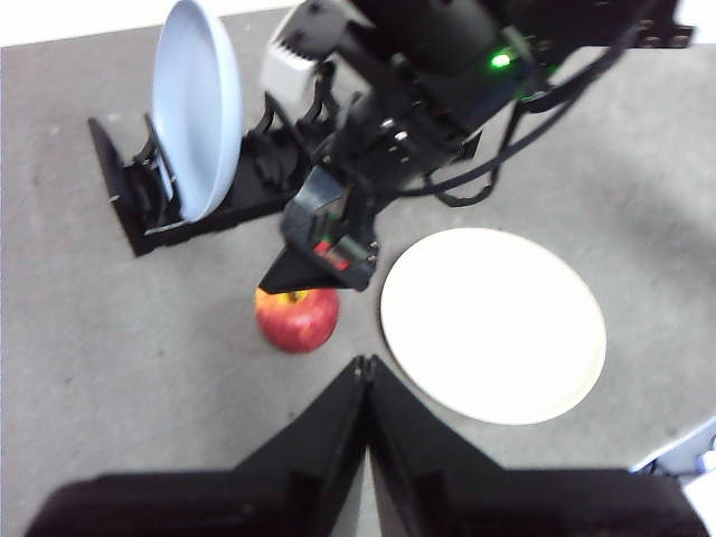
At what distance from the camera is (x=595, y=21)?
22.1cm

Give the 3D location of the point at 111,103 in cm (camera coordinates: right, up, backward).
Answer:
(-31.3, 20.4, -62.8)

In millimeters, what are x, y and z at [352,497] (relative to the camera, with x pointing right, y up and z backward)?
(-3, -45, -101)

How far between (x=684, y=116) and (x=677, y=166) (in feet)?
0.385

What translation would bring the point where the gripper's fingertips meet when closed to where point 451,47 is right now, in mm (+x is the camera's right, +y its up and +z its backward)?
(37, 128, -104)

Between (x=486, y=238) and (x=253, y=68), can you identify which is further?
(x=253, y=68)

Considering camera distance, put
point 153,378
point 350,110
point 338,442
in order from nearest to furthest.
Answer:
point 338,442 → point 350,110 → point 153,378

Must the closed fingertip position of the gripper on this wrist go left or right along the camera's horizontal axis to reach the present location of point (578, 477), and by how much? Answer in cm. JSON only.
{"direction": "right", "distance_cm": 2.2}

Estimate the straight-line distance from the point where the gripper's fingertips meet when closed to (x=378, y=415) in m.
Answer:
0.024

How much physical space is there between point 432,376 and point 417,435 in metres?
0.359

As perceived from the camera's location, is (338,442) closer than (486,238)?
Yes

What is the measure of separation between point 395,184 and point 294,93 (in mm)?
74

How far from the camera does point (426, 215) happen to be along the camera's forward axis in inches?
22.15

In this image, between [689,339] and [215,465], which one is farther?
[689,339]

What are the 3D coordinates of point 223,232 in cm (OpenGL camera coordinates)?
(-14.8, 3.8, -52.4)

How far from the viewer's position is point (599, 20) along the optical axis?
0.221 metres

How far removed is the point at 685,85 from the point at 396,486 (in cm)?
88.3

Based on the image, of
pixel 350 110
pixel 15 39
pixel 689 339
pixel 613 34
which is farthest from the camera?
pixel 15 39

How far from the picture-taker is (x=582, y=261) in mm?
540

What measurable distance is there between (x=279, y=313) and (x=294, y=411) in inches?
3.27

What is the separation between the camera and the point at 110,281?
1.564ft

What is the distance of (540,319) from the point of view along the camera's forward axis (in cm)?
48.3

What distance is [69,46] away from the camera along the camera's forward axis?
2.274 feet

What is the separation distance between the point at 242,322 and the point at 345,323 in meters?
0.094

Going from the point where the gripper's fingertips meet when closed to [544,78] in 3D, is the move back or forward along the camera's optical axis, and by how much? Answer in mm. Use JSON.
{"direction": "forward", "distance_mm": 119}

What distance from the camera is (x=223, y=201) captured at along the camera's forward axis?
51.7 centimetres

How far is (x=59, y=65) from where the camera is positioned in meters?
0.666
